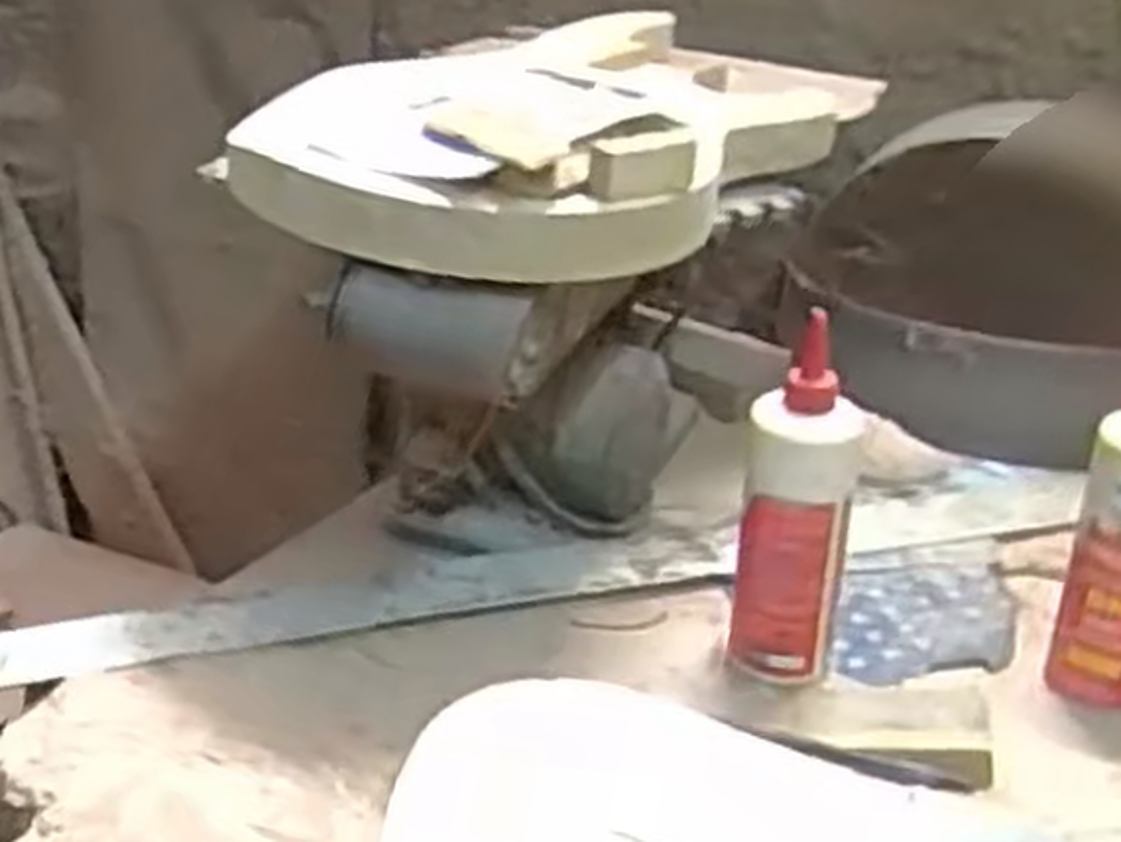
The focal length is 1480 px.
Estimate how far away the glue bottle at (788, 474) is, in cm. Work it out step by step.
Endpoints: (818, 307), (780, 685)
Actual span ≈ 23.7 cm
Apparent span = √((818 - 780)² + (685 - 307)²) = 380 px
Depth = focal length · actual span / apparent span = 1480 · 23.7 / 380 = 92.3 cm
